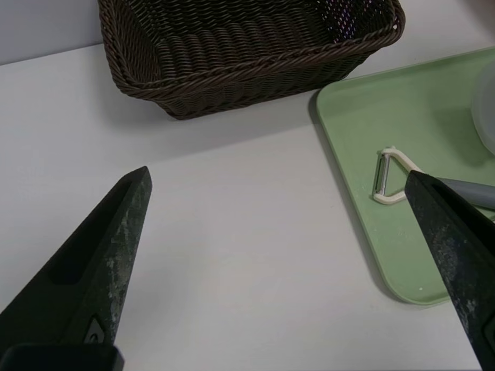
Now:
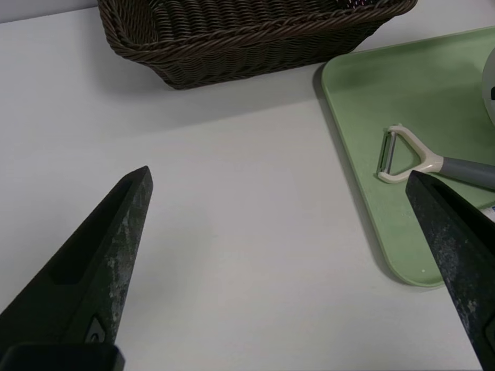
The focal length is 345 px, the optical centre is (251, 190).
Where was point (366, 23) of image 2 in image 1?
[356, 55]
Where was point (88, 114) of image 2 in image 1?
[95, 145]
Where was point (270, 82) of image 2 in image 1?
[267, 110]
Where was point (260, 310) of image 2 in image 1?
[263, 332]
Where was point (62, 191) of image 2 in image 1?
[71, 221]
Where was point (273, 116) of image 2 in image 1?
[271, 143]
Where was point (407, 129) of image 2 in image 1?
[401, 151]
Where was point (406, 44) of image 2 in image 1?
[396, 70]
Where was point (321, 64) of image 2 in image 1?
[316, 91]
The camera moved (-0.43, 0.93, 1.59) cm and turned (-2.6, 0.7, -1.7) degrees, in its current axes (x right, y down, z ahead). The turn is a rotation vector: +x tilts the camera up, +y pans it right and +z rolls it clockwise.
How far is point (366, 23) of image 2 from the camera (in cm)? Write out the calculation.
In image 1: (356, 55)
Lens distortion: small
Corrected for the turn = (356, 55) rotated by (2.6, -0.7, 1.7) degrees = (358, 40)
Shift in y = 40 - 23 = 17 px
Pixels from centre = 40 - 190 = -150 px
Depth = (focal length * move down - pixels from centre * move ahead) / shift = (345 * 0.93 - (-150) * 1.59) / 17 = (320.85 - (-238.5)) / 17 = 559.35 / 17 = 32.9 cm
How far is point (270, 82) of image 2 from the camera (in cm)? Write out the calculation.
In image 1: (267, 110)
Lens distortion: small
Corrected for the turn = (267, 110) rotated by (2.6, -0.7, 1.7) degrees = (266, 94)
Shift in y = 94 - 82 = 12 px
Pixels from centre = 94 - 190 = -96 px
Depth = (focal length * move down - pixels from centre * move ahead) / shift = (345 * 0.93 - (-96) * 1.59) / 12 = (320.85 - (-152.64)) / 12 = 473.49 / 12 = 39.5 cm
